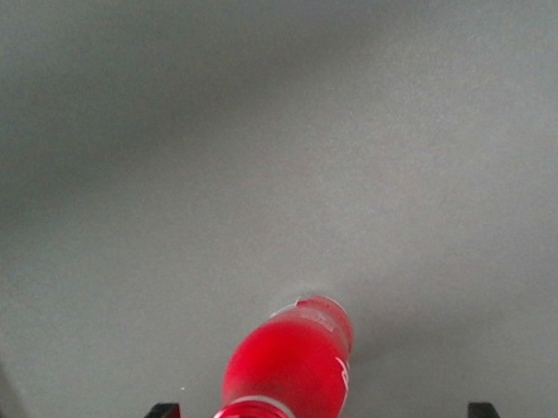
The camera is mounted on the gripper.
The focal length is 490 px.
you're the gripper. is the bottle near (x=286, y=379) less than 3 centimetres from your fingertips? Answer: Yep.
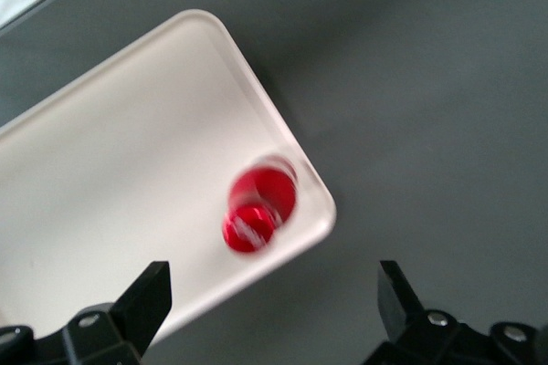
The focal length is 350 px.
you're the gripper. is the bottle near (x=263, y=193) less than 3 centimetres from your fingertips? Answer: Nope.
